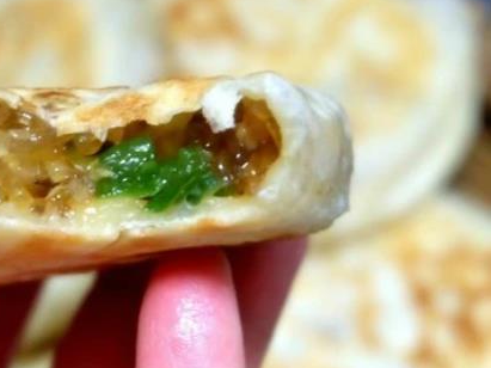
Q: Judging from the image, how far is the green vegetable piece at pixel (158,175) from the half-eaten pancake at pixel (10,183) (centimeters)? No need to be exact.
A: About 2 cm.
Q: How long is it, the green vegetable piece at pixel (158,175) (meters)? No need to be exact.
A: About 0.02 m.
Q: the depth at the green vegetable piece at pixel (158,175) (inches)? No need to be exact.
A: About 9 in.
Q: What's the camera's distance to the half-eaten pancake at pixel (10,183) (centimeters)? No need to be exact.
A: About 22 cm.
